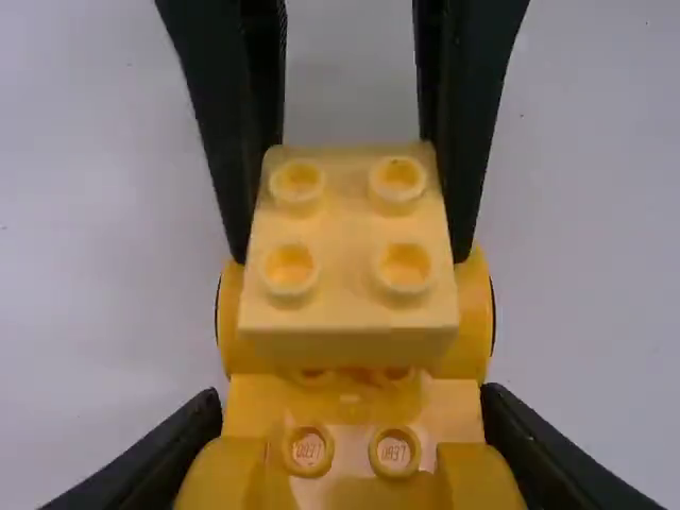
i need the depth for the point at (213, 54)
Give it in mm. 62 mm
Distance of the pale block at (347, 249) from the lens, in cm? 6.7 cm
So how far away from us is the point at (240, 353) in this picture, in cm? 8.5 cm
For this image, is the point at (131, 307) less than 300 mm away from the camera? Yes
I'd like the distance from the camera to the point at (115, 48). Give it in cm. 18.2 cm
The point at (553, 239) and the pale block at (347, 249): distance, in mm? 88 mm
